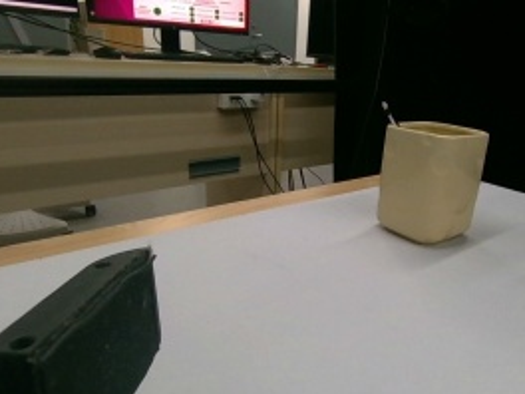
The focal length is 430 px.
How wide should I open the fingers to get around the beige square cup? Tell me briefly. 96 mm, roughly.
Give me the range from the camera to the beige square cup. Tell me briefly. The depth is 393 mm.
